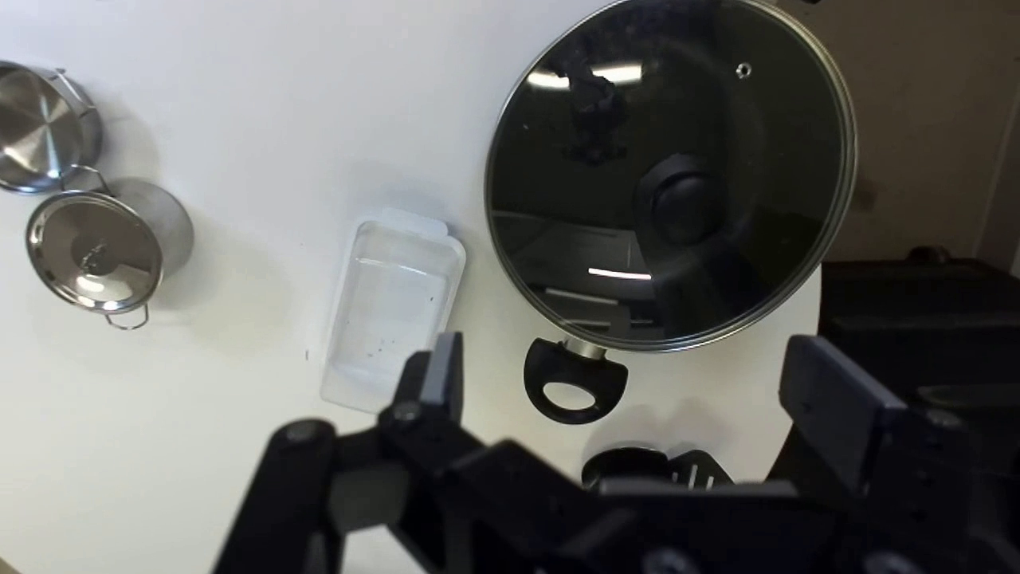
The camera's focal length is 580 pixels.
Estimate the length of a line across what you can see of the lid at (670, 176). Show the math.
Actual size ≈ 24.2 cm
Edges: (485, 176), (855, 176)
Size in the image = 855 - 485 = 370 px
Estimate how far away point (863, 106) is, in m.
1.211
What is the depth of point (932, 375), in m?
0.882
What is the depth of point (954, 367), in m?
0.899
